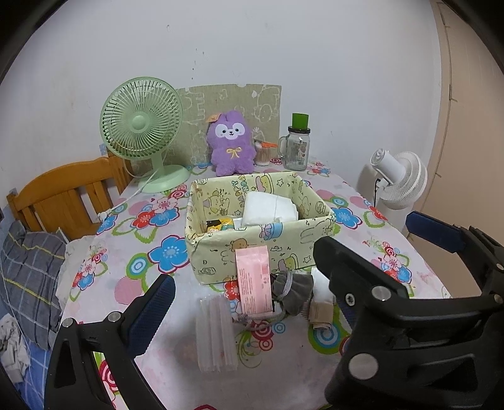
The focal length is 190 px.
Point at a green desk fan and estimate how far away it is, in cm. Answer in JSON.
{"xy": [142, 126], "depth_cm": 34.9}
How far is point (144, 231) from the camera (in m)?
0.359
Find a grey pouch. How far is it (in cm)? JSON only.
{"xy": [293, 293], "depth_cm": 22.5}
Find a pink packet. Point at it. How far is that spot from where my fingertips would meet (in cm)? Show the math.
Where the fingertips would meet: pixel (253, 271), depth ~ 13.1 cm
Pink packet: pixel (254, 278), depth ~ 22.6 cm
Ahead = object depth - fingertip depth = 22.6 - 13.1 = 9.5 cm
Right of the fingertips ~ 0.0 cm
Down from the fingertips ~ 3.4 cm
Total distance = sqrt(ahead**2 + right**2 + down**2) = sqrt(9.5**2 + 0.0**2 + 3.4**2) = 10.1 cm
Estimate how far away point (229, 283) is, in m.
0.270
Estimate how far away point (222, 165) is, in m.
0.546
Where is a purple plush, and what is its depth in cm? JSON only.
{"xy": [231, 145], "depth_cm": 53.4}
